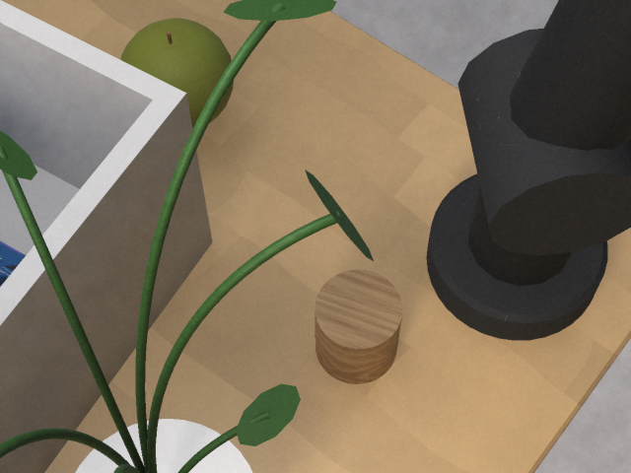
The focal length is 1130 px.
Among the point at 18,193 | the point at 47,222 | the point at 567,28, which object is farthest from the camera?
the point at 47,222

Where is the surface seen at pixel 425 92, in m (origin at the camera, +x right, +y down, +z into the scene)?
(0.080, -0.105, 0.824)

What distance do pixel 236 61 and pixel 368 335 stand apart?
1.052 ft

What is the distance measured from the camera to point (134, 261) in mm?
660

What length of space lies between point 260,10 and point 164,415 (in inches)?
15.03

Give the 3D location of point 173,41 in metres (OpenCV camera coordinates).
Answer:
(-0.095, -0.130, 0.755)

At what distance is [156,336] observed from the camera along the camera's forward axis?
73.1 centimetres

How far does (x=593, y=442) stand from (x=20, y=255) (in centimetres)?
110.7

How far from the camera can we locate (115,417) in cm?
48.0

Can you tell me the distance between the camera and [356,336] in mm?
669

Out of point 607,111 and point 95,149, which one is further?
point 95,149

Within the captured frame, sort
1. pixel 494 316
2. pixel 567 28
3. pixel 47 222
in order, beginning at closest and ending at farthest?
pixel 567 28 → pixel 494 316 → pixel 47 222

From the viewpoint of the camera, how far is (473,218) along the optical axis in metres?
0.698

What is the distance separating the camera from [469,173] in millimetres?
790

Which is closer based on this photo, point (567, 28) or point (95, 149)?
point (567, 28)

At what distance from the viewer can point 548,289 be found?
0.708m

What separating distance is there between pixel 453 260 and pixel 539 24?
1350 mm

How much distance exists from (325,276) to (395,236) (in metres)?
0.056

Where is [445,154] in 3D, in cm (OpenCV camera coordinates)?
(9.2, -5.8, 79.8)

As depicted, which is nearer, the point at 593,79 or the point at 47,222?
the point at 593,79

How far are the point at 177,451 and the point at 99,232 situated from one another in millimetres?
124

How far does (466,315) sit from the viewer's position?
0.720 metres

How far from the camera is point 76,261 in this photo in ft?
1.940
